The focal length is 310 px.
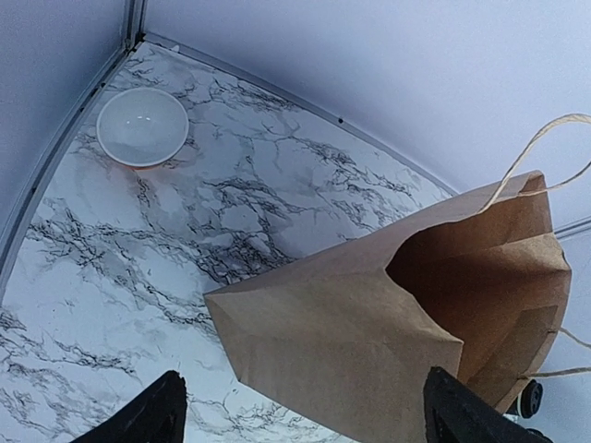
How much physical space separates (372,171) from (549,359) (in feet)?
2.481

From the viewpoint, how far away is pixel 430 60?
16.64 inches

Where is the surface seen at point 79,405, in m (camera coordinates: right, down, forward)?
(-0.254, 0.204, 0.254)

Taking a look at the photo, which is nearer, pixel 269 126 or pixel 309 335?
pixel 309 335

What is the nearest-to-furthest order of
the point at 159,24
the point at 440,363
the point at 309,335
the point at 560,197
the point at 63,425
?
the point at 440,363 → the point at 309,335 → the point at 63,425 → the point at 159,24 → the point at 560,197

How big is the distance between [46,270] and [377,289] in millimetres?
370

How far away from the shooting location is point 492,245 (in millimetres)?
274

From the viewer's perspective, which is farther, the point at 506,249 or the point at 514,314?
the point at 506,249

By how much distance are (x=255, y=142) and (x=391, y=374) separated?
40.1 cm

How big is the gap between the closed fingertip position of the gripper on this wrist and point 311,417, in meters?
0.131

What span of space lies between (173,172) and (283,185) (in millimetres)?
164

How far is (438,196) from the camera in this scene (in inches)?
25.67

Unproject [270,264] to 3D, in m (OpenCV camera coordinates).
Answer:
(-0.042, 0.050, 0.419)

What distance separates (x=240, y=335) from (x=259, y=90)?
395mm

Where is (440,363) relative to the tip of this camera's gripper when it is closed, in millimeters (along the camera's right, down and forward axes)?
(61, 8, 29)

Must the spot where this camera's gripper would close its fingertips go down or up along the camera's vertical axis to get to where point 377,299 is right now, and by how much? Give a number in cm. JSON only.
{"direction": "up", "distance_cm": 2.3}

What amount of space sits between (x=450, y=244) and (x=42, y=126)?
0.546 m

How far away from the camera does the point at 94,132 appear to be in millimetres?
351

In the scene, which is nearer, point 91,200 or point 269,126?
point 91,200

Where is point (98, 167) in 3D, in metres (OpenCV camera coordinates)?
(-0.265, -0.078, 0.344)

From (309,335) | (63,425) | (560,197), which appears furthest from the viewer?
(560,197)

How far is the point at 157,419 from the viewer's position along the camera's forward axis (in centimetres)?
7.1

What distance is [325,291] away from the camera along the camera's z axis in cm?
15.0

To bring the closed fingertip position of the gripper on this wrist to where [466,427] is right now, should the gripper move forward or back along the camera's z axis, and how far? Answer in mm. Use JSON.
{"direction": "back", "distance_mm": 31}

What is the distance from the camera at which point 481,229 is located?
0.910 feet

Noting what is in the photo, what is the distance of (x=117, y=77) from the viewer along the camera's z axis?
1.265 feet

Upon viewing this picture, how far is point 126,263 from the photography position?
33.2cm
